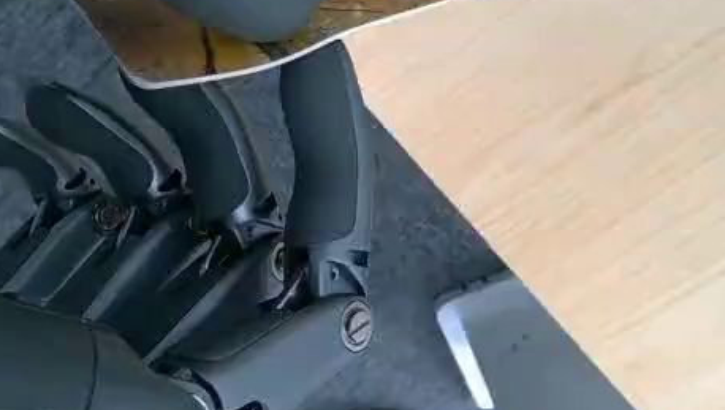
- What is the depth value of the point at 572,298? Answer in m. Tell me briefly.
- Its depth is about 0.36 meters.
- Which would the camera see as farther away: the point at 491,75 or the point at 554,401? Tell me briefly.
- It would be the point at 554,401.
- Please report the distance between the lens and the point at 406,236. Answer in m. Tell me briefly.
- Depth: 1.23 meters.
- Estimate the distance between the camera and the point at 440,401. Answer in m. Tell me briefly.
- It's roughly 1.47 meters from the lens.
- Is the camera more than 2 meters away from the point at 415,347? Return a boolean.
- False
